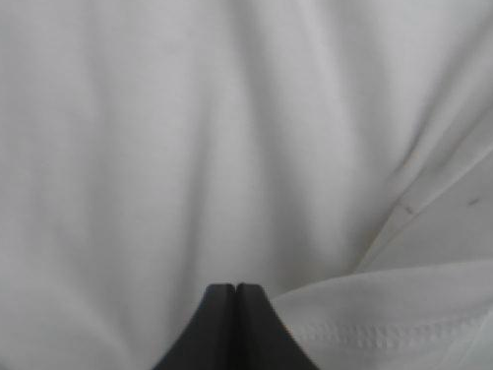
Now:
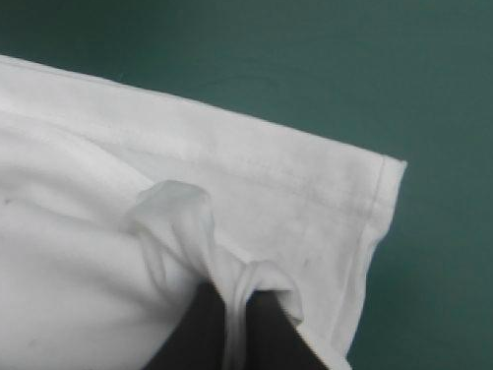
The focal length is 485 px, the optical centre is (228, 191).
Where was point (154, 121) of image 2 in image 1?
out of view
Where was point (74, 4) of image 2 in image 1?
out of view
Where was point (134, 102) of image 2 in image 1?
out of view
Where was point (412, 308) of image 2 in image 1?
out of view
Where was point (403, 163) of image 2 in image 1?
out of view
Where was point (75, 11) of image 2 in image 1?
out of view
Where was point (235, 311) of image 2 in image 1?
moved
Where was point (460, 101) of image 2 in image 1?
out of view
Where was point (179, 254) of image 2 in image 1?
out of view
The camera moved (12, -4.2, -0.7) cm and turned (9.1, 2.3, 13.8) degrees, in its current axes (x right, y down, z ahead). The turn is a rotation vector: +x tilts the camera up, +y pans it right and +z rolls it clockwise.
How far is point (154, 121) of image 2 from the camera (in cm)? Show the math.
In image 1: out of view, so can't triangulate
Depth ≈ 17.5 cm
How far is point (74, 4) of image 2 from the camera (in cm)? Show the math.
In image 1: out of view, so can't triangulate
Depth ≈ 18.2 cm
